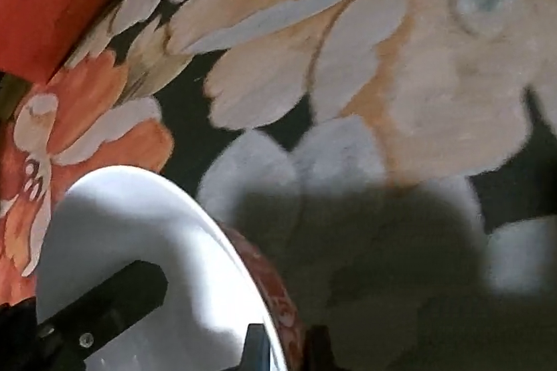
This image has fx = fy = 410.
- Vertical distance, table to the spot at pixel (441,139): 0 centimeters
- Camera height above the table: 23 centimeters
